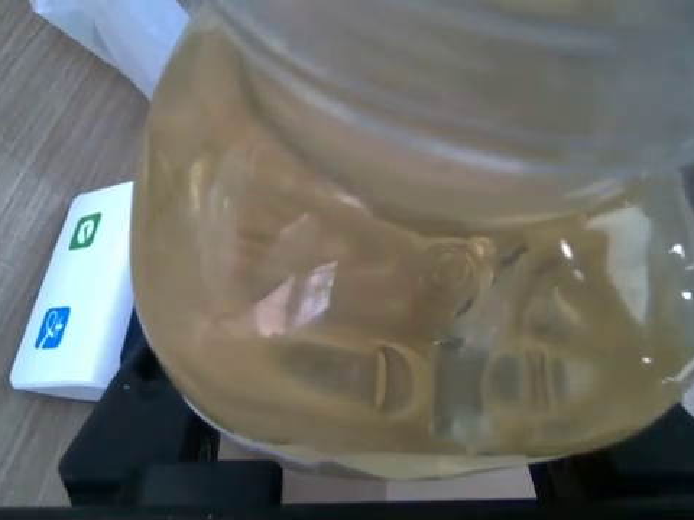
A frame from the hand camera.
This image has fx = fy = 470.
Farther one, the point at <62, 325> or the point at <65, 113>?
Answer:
The point at <65, 113> is deeper.
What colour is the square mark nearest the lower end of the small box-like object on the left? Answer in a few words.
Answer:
Blue, with white markings
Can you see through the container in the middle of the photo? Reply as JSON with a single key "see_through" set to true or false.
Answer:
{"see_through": true}
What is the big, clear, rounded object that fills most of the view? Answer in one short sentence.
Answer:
It is a transparent bottle or jar.
